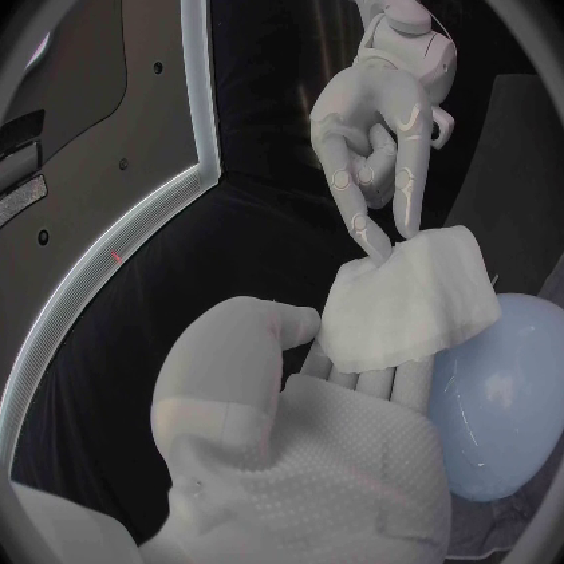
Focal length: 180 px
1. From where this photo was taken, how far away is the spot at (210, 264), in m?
~0.925 m.
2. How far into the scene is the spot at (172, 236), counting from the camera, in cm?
~107.3 cm.
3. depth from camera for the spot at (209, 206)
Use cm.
~120.1 cm.
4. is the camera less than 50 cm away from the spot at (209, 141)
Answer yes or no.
No.
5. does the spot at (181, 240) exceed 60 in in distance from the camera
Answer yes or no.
No.
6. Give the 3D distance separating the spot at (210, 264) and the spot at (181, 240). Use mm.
~315 mm.
